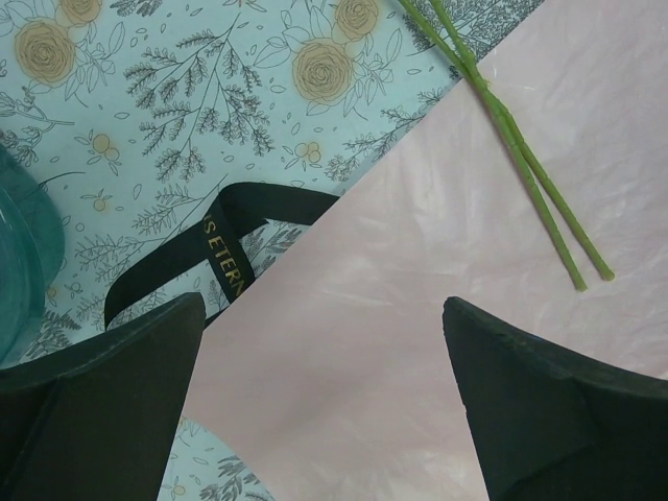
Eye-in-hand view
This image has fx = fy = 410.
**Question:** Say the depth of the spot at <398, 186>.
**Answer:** ~271 mm

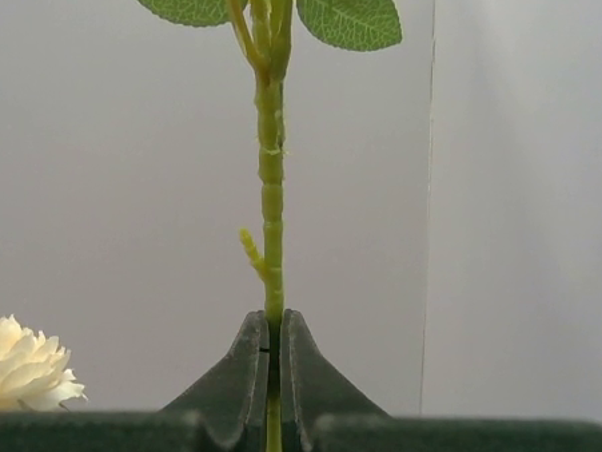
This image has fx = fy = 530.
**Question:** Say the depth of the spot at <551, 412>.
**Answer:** ~433 mm

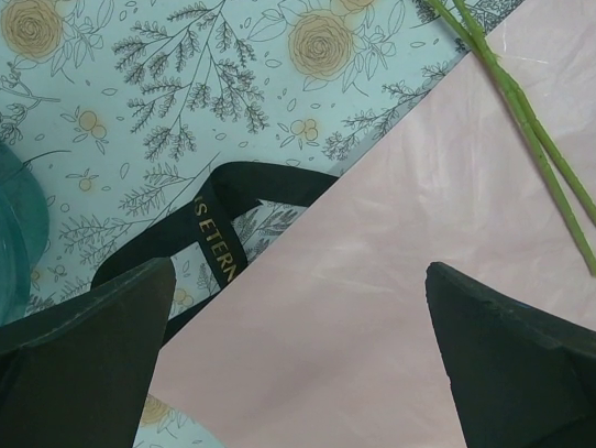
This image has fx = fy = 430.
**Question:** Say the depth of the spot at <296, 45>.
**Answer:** ~264 mm

